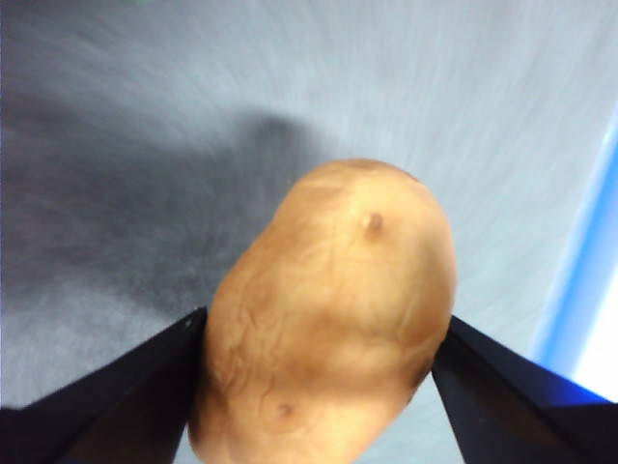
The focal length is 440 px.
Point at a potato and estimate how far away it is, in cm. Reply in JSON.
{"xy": [329, 318], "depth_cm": 8.7}
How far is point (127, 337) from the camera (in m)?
0.183
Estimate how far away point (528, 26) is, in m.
0.168
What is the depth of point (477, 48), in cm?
16.9
